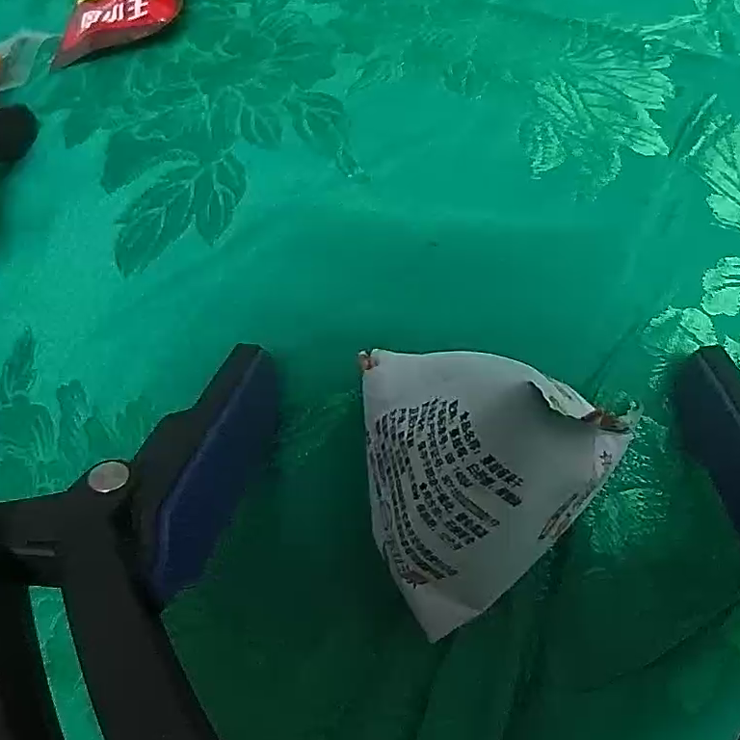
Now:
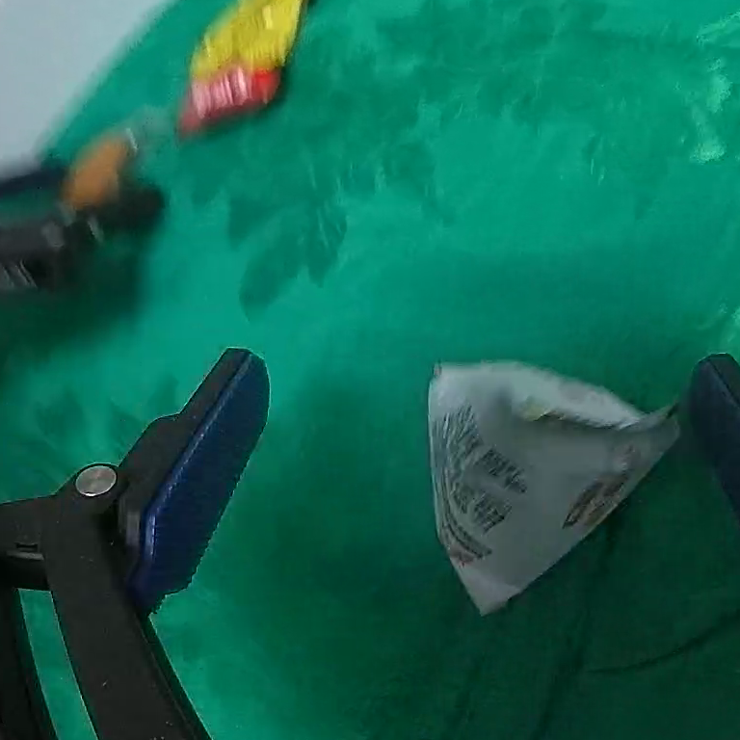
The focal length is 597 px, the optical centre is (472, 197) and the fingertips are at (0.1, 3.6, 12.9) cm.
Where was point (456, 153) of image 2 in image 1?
[375, 115]
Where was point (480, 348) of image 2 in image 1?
[401, 332]
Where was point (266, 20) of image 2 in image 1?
out of view
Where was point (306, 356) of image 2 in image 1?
[192, 327]
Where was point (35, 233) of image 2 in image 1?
out of view
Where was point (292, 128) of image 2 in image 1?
[187, 66]
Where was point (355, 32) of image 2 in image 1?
out of view
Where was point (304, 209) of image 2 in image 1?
[197, 157]
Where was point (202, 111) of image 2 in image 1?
[88, 35]
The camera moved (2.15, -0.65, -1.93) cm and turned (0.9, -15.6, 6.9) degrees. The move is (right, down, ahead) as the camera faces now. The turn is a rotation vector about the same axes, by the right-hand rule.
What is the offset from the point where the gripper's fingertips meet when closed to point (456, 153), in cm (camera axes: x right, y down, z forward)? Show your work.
Match in image 1: (375, 115)
Lens distortion: small
Without the rotation = (375, 115) rotated by (-0.9, 15.6, -6.9) degrees = (530, 128)
Disparity in x = 530 - 456 = 74 px
Pixels from centre = 530 - 472 = 58 px
Depth = (focal length · move right - pixels from centre · move ahead) / disparity = (597 · 2.15 - 58 · (-1.93)) / 74 = (1283.55 - (-111.94)) / 74 = 1395.49 / 74 = 18.9 cm
Right of the camera = (x - centre x) · depth / focal length = (456 - 472) · 18.9 / 597 = -0.5 cm
Down from the camera = (y - centre y) · depth / focal length = (153 - 197) · 18.9 / 597 = -1.4 cm
From the fingertips = (right, down, depth) - fingertips = (-0.5, -1.4, 18.9) - (0.1, 3.6, 12.9) = (-0.6, -5.0, 6.0) cm
If I closed now, would that point be between the fingertips? no
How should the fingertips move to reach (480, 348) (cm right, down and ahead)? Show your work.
Match in image 1: (401, 332)
Lens distortion: small
Without the rotation = (401, 332) rotated by (-0.9, 15.6, -6.9) degrees = (582, 341)
Disparity in x = 582 - 480 = 102 px
Pixels from centre = 582 - 472 = 110 px
Depth = (focal length · move right - pixels from centre · move ahead) / disparity = (597 · 2.15 - 110 · (-1.93)) / 102 = (1283.55 - (-212.3)) / 102 = 1495.85 / 102 = 14.7 cm
Right of the camera = (x - centre x) · depth / focal length = (480 - 472) · 14.7 / 597 = 0.2 cm
Down from the camera = (y - centre y) · depth / focal length = (348 - 197) · 14.7 / 597 = 3.7 cm
From the fingertips = (right, down, depth) - fingertips = (0.2, 3.7, 14.7) - (0.1, 3.6, 12.9) = (0.1, 0.1, 1.8) cm
If I closed now, would that point be between the fingertips? no
